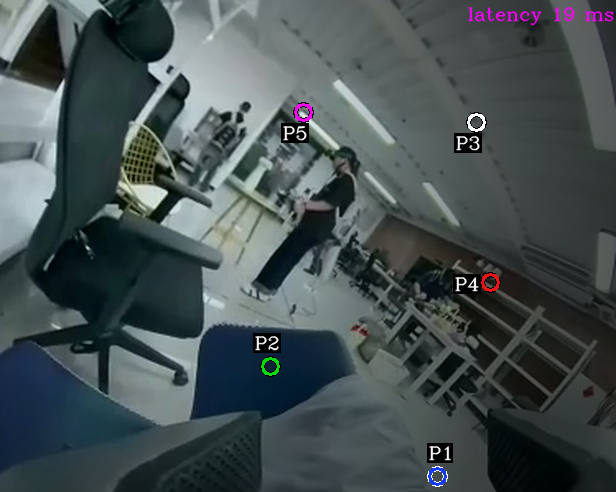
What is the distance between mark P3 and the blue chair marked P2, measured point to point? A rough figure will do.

About 11 ft.

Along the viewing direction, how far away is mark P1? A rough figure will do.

About 4 ft.

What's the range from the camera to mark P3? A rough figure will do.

About 8 ft.

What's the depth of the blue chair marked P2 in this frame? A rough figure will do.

About 1 ft.

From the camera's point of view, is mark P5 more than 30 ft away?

No.

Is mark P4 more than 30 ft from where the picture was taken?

No.

